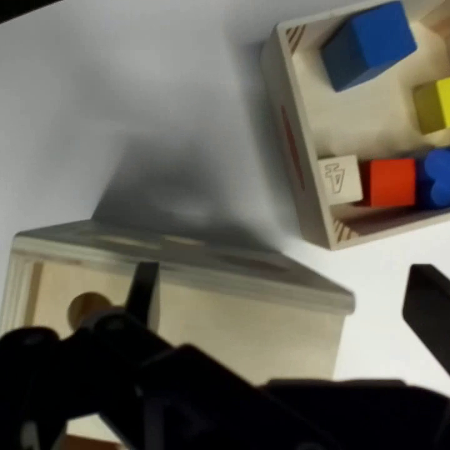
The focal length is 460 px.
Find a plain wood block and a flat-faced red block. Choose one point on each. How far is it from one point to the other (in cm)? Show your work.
Plain wood block: pixel (338, 167), depth ≈ 28.8 cm
Flat-faced red block: pixel (388, 174), depth ≈ 28.8 cm
Gap in the image plane ≈ 3.2 cm
Depth gap = 28.8 − 28.8 = 0.0 cm
Distance = √(gap in the image plane² + depth gap²) = √(3.2² + 0.0²) = 3.2 cm
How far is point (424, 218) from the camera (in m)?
0.27
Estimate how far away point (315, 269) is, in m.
0.33
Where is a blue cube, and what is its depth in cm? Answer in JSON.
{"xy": [372, 42], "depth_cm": 25.9}
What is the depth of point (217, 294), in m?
0.19
